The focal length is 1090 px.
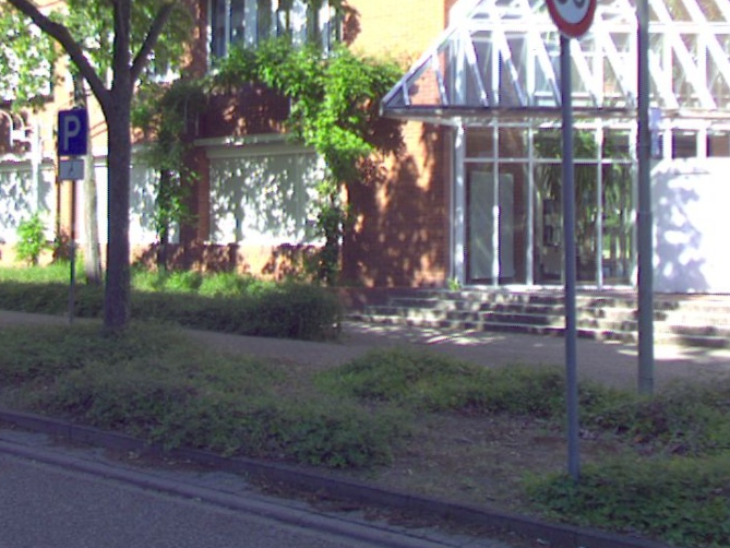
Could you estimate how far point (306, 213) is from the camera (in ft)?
73.8

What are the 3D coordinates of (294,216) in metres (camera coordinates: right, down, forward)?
(-1.52, -1.16, 22.64)

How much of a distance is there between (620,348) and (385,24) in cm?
823

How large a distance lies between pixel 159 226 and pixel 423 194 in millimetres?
6167

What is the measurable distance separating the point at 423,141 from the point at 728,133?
6948 mm

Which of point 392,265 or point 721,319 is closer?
point 721,319

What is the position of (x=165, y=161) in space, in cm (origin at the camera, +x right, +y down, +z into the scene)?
(-433, -236, 2315)

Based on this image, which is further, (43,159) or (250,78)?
(43,159)

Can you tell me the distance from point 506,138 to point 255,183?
538 centimetres

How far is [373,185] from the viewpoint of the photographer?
21005 millimetres

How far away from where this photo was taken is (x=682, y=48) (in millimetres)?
20057

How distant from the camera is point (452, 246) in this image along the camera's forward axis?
2027cm

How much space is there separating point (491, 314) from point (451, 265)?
6.78ft

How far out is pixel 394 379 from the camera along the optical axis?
30.2ft

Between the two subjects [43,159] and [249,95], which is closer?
[249,95]

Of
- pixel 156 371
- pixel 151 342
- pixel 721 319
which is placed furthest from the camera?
pixel 721 319

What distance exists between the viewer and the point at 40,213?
2604 centimetres

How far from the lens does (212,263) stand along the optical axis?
23799 millimetres

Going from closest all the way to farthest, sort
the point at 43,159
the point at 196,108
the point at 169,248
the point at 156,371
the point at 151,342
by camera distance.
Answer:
1. the point at 156,371
2. the point at 151,342
3. the point at 196,108
4. the point at 169,248
5. the point at 43,159

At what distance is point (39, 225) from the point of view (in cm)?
2562

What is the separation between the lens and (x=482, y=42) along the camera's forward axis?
21062 millimetres

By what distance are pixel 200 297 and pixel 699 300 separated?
25.7 feet

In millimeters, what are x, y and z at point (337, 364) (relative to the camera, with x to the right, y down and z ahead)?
(-323, 936, 11767)
